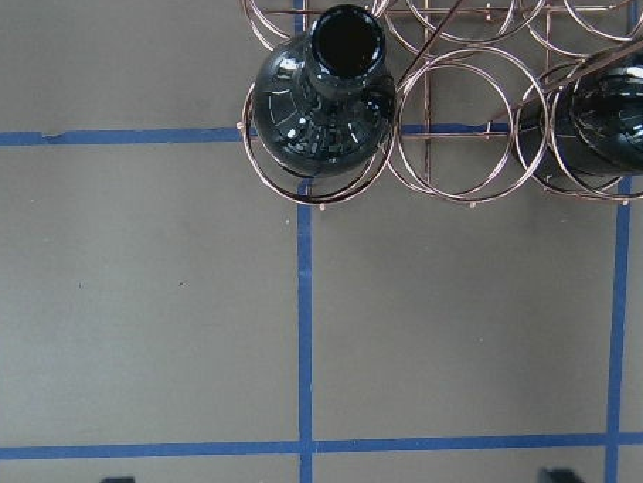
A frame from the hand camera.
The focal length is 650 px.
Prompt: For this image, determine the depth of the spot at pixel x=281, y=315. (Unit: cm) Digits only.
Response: 49.2

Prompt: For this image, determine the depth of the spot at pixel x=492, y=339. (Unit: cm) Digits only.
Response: 50.4

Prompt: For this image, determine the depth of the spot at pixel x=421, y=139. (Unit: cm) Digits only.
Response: 48.2

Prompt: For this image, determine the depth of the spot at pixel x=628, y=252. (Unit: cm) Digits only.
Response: 50.3

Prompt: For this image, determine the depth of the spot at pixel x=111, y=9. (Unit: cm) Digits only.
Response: 45.8

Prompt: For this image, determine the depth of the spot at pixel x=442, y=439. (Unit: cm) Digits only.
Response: 51.2

